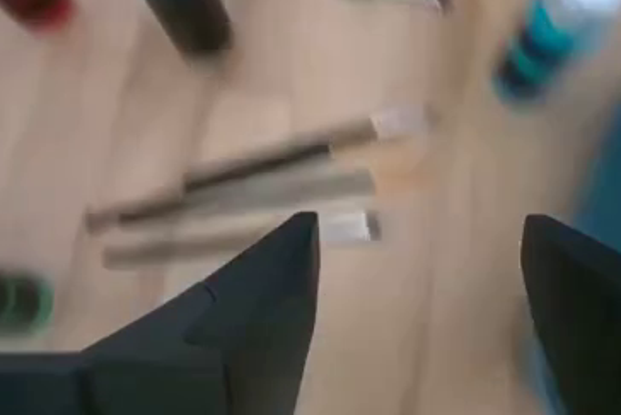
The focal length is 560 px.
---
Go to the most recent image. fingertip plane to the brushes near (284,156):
17.9 centimeters
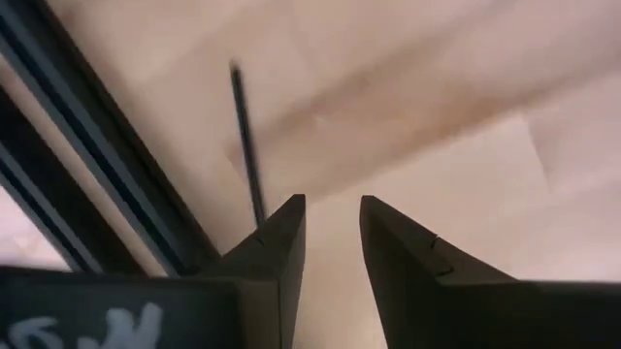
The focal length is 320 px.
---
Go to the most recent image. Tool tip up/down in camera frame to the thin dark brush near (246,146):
up
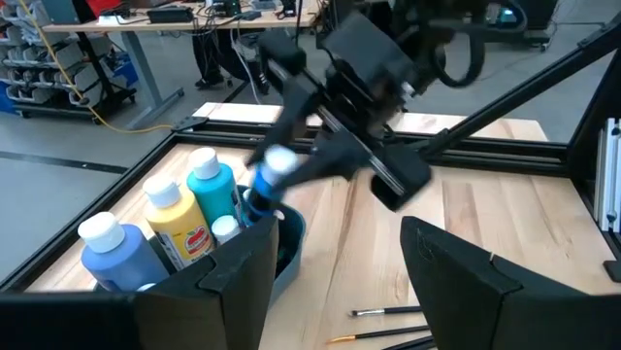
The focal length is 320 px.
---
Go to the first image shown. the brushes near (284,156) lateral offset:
left 6.0 centimeters
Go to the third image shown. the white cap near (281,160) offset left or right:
left 3.5 centimeters
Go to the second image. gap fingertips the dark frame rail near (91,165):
12.0 centimeters
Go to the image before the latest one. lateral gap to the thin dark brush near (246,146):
left 4.0 centimeters
